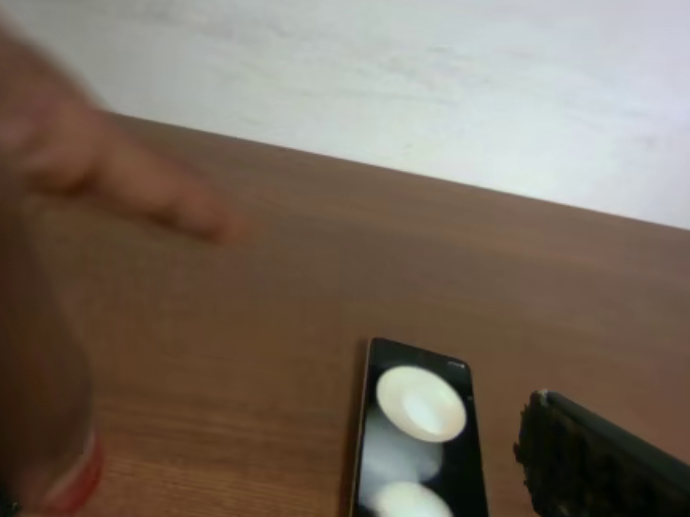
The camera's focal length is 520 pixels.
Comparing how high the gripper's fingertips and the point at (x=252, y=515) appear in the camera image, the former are higher.
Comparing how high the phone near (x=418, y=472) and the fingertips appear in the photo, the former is lower.
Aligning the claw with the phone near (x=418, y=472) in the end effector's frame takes 71 millimetres to the right and 170 millimetres down.
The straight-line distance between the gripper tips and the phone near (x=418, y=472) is 223 millimetres.
